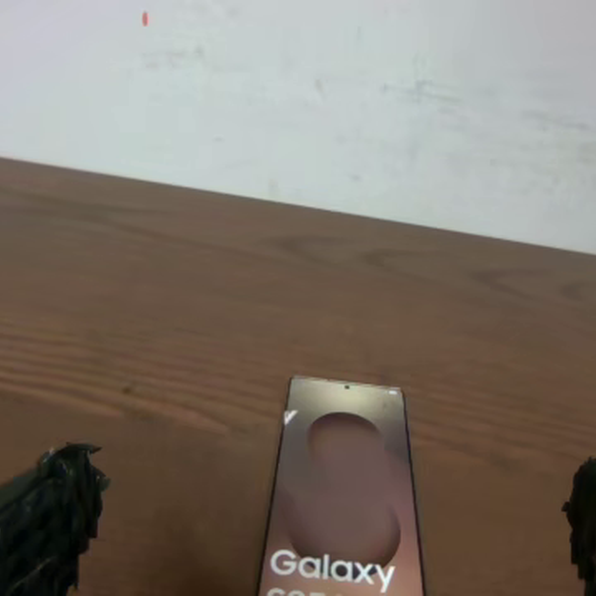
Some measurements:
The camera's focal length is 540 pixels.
Input: Forward distance along the gripper's axis, fingertips to the phone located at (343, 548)? No need to be exact. Say it as you would aloud.
Output: Eleven centimetres
